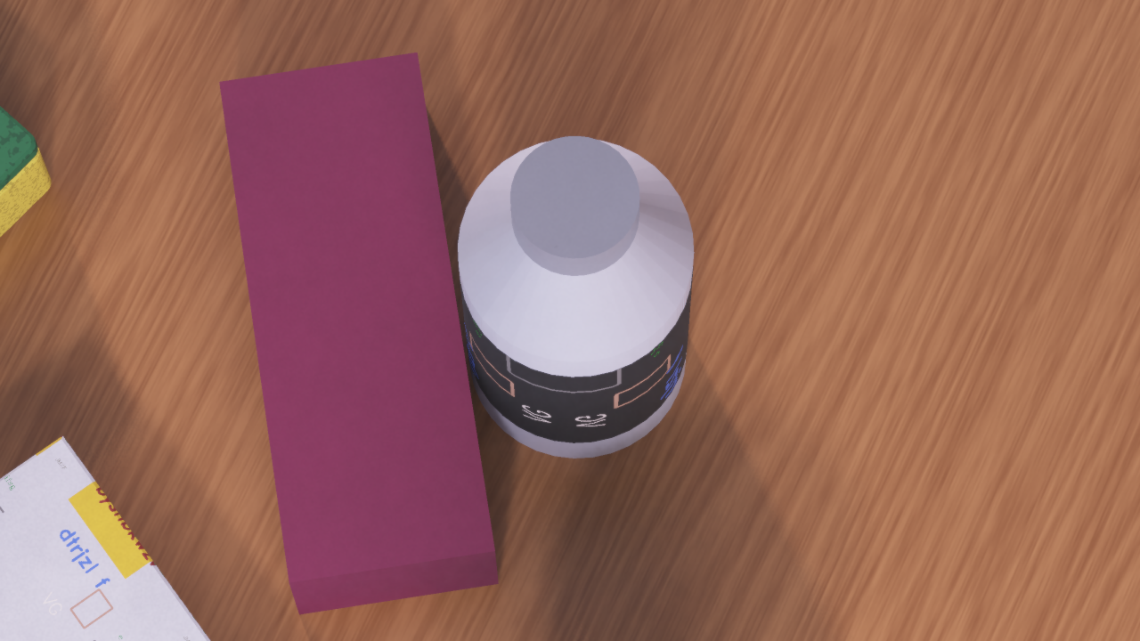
Input: How far away does the bottle at column 576, row 296 sit from the point where this was shot? A rough figure will do.
Output: about 921 millimetres
Input: So how far is the block at column 357, row 335 from the surface at column 207, row 435? A rough figure will do.
Output: about 56 millimetres
Input: How far is the block at column 357, row 335 from where the picture was taken? A rough figure will do.
Output: about 991 millimetres
Input: Camera-to-surface at column 602, row 127 range? A rough figure will do.
Output: about 1044 millimetres
